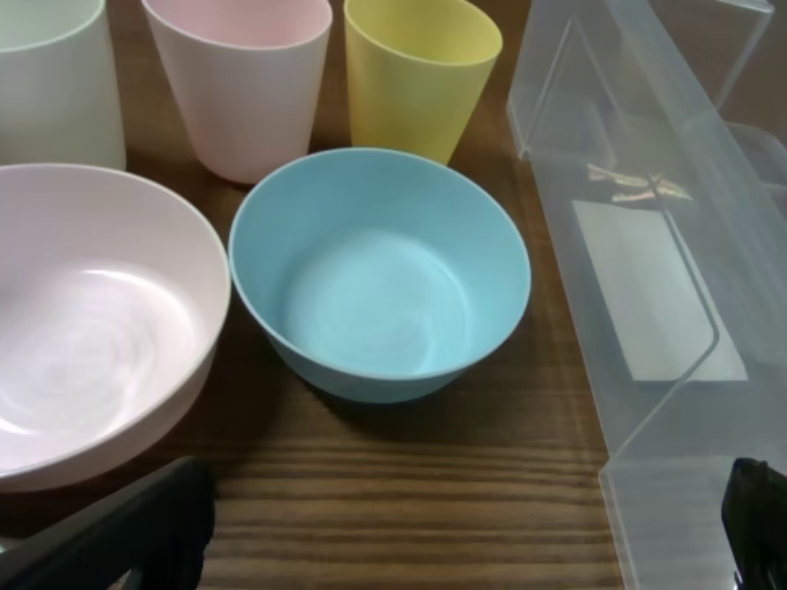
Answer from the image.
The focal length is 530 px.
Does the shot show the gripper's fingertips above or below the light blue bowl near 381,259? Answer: below
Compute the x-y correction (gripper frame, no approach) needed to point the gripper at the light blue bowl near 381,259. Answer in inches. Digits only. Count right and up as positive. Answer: [-1.8, -1.1]
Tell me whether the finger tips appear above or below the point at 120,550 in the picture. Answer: above
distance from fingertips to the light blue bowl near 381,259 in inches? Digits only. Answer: 7.2
